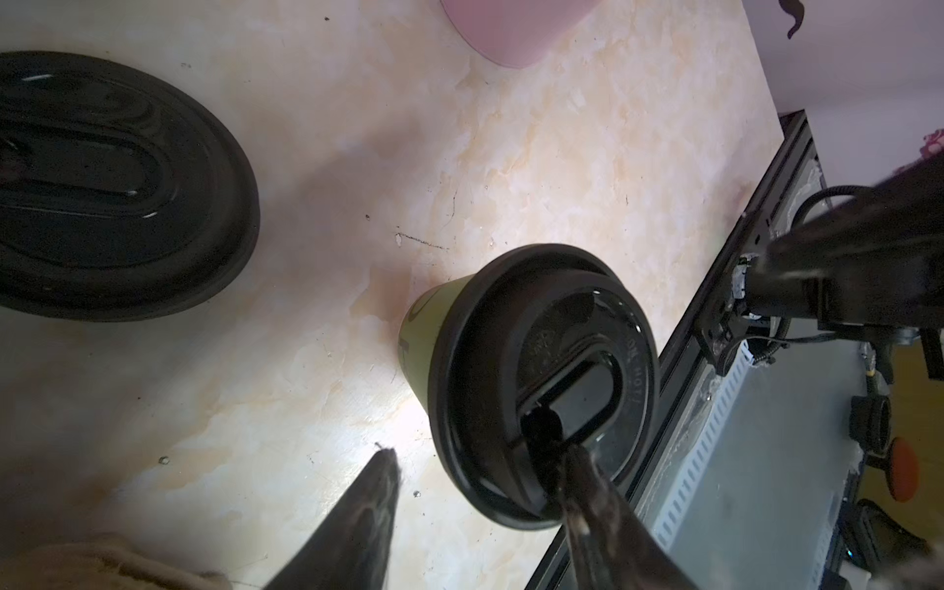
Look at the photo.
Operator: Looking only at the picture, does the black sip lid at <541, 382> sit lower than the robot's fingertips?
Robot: no
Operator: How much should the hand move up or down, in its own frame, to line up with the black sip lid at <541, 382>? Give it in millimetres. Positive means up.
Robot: 21
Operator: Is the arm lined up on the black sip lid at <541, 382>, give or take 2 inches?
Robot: yes
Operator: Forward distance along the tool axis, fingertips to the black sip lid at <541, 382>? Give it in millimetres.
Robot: 11
